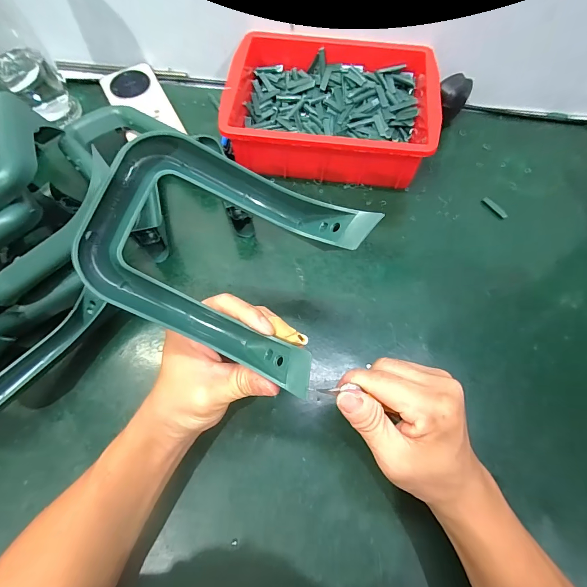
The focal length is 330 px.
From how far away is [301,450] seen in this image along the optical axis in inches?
12.10

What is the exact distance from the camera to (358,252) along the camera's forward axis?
0.406 metres

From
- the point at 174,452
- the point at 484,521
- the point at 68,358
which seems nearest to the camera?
the point at 484,521

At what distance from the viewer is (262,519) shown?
0.286 m

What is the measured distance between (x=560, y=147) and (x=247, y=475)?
1.850 feet

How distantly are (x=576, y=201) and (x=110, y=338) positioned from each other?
577mm

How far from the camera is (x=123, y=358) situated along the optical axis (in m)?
0.339

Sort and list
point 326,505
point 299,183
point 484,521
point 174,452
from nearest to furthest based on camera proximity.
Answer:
1. point 484,521
2. point 174,452
3. point 326,505
4. point 299,183

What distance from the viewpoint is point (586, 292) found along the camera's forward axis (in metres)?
0.373

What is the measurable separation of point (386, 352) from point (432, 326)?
0.059 m

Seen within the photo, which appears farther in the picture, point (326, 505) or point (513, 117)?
point (513, 117)

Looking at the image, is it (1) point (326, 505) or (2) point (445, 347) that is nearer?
(1) point (326, 505)

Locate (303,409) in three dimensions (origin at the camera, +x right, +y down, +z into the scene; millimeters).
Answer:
(9, 112, 319)

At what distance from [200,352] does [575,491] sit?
0.348 metres

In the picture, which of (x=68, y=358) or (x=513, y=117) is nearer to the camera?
(x=68, y=358)

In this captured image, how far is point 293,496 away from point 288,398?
0.272ft

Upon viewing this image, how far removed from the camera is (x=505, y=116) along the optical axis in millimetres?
480

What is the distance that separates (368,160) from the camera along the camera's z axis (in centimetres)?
39.3

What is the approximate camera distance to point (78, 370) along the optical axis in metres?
0.335

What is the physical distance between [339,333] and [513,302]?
7.80 inches

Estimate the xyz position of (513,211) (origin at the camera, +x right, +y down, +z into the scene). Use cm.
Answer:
(27.0, -10.1, 41.0)

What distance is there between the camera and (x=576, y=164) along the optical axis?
44.2cm

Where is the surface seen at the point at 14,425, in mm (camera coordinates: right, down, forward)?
(-261, 123, 311)
